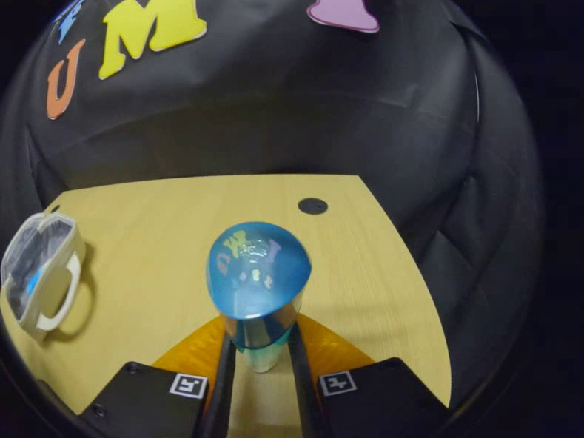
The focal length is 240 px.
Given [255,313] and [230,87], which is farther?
[230,87]

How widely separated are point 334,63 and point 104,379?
788mm

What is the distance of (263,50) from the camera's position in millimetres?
443

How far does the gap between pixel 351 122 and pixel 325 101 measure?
0.301 ft

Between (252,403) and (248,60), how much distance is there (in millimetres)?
700

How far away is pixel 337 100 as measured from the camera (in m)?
0.544

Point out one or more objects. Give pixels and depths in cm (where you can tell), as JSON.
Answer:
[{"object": "suitcase", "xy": [42, 277]}, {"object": "blue domed cap", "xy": [257, 284], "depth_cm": 7.2}]

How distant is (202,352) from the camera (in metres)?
0.087

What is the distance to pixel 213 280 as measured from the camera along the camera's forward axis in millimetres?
75

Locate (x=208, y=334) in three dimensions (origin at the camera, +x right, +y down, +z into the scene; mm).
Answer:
(-41, 67, 106)

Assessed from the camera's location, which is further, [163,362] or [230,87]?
[230,87]

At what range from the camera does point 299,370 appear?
8.1cm

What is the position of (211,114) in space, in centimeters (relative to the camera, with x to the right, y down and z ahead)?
(-19.3, -30.8, 54.3)

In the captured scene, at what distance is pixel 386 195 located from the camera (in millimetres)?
743

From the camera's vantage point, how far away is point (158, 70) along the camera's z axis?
44.3 cm

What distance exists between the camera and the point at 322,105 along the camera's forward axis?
1.812 ft

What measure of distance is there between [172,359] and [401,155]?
740 millimetres
